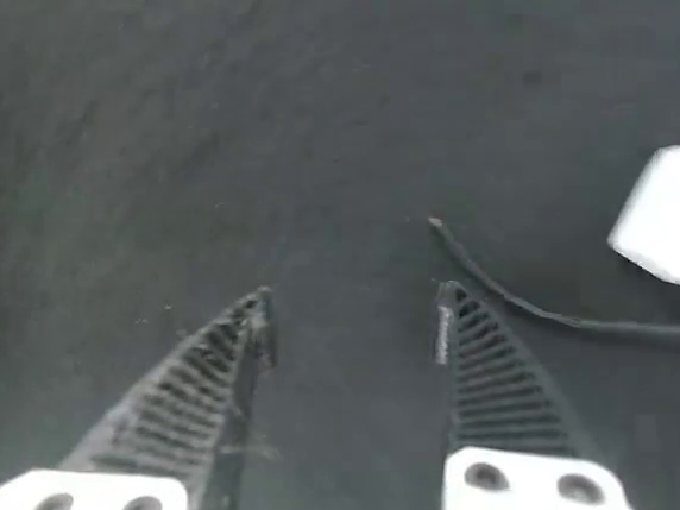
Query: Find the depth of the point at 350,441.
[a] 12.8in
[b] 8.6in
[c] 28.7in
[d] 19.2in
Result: [b] 8.6in
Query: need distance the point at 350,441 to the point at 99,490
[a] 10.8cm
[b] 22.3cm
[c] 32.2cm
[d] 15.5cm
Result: [d] 15.5cm
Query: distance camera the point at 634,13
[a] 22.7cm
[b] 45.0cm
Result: [a] 22.7cm
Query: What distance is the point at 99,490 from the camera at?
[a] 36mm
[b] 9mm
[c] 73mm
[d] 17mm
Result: [c] 73mm
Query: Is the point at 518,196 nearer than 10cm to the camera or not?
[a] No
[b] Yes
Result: [a] No
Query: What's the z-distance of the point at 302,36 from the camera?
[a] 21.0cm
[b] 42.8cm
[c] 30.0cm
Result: [a] 21.0cm
